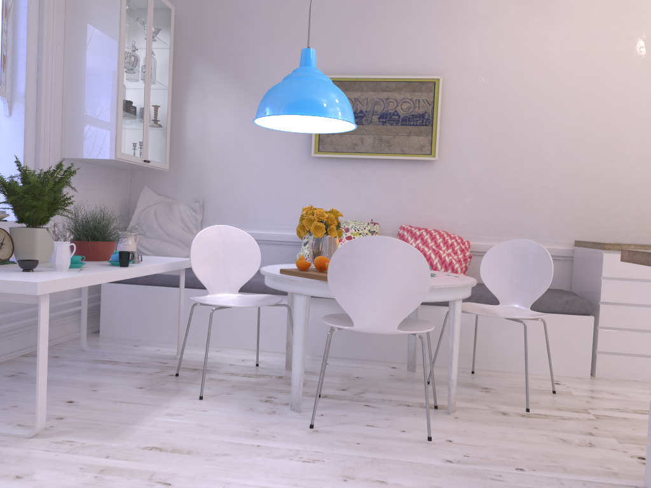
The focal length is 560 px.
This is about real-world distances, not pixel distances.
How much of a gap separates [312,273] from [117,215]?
8.51 ft

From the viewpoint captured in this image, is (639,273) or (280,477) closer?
(280,477)

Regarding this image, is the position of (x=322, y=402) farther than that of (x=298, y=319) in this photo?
Yes

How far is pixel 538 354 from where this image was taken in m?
3.53

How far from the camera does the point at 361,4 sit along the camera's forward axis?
4.37 meters

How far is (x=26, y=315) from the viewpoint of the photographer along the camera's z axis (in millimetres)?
3526

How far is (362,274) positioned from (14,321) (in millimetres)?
2255

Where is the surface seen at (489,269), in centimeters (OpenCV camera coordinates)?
(98, 15, 338)

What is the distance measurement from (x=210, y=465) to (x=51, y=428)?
75 cm

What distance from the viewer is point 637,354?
348 centimetres

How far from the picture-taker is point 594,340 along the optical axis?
357 cm

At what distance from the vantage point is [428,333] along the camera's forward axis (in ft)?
8.87

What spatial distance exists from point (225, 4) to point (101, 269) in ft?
9.22

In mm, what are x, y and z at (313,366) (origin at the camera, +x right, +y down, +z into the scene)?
(-76, 753, 3449)

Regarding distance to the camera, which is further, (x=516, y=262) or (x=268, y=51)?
(x=268, y=51)

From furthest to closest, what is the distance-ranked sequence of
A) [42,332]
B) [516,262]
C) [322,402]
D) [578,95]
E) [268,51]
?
[268,51] > [578,95] > [516,262] > [322,402] > [42,332]

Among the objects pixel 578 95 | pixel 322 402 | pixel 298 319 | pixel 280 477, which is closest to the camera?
pixel 280 477

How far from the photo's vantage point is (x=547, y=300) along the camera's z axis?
3.52 m

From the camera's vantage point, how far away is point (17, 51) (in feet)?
11.4

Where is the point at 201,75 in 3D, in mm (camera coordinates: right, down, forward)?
(-1012, -1370, 4592)

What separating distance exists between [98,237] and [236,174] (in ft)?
5.56

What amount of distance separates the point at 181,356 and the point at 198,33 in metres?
2.78

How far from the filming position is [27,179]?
108 inches
